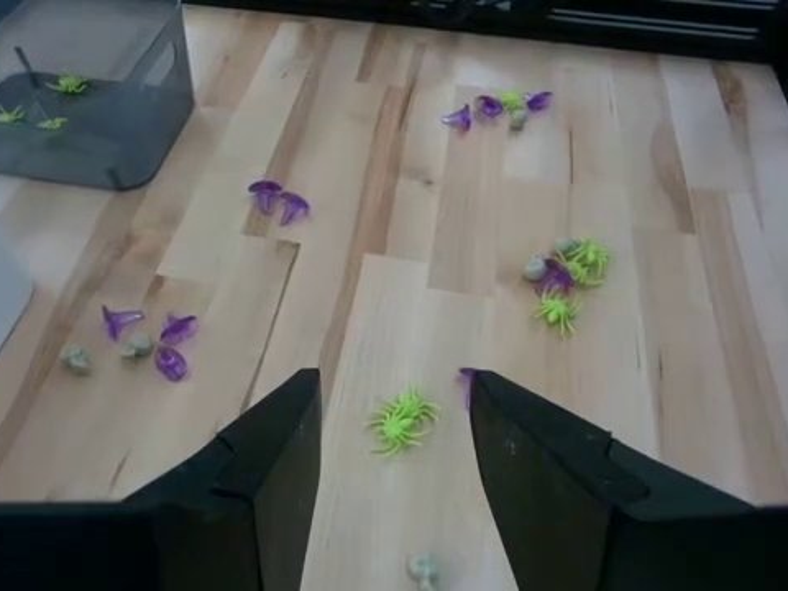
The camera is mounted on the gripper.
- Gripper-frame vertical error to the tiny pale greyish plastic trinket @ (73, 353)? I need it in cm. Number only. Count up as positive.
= -7.8
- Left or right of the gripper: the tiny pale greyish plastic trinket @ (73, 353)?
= left
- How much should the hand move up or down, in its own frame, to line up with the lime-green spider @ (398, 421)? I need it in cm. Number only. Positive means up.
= -10.2
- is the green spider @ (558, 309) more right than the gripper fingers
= Yes
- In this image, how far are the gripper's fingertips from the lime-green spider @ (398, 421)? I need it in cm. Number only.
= 18.1
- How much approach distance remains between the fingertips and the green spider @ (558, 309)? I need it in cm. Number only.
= 20.8
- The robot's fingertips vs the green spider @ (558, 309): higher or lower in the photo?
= Lower
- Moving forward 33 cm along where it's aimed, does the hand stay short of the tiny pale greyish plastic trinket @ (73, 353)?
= No
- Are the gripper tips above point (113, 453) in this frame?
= Yes
